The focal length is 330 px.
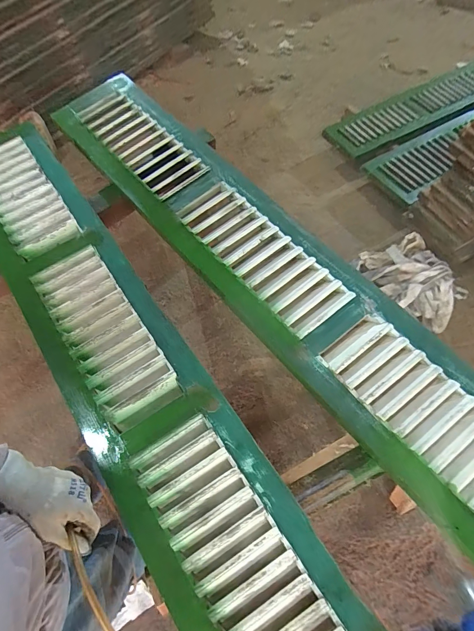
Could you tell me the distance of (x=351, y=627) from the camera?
0.484m

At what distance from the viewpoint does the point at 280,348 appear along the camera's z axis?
74.5 centimetres

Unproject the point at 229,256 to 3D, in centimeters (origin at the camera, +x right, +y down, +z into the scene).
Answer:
(-2.8, -13.7, 86.3)

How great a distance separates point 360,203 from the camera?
6.016ft

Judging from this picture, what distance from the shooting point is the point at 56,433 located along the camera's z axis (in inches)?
50.47

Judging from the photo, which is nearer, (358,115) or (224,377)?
(224,377)

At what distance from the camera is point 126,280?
2.673 ft

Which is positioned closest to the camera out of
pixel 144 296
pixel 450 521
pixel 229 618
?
pixel 229 618

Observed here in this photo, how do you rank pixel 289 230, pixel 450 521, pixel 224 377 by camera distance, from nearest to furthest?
pixel 450 521 < pixel 289 230 < pixel 224 377

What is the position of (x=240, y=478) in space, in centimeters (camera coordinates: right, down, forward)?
(0.4, 31.1, 58.6)

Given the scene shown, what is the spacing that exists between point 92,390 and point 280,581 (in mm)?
509

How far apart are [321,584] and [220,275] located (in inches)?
25.85

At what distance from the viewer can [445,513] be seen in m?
0.607

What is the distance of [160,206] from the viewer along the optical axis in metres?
0.939

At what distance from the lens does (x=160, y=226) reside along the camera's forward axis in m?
0.901

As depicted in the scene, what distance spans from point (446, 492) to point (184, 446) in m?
0.494

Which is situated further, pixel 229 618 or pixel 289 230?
pixel 289 230

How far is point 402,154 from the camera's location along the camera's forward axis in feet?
6.346

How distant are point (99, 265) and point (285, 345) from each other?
49.8 cm

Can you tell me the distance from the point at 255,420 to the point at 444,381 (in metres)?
0.782

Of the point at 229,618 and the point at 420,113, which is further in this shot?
the point at 420,113

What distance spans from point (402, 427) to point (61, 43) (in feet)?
7.929

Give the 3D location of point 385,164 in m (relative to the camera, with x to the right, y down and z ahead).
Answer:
(0.733, -0.738, 1.928)
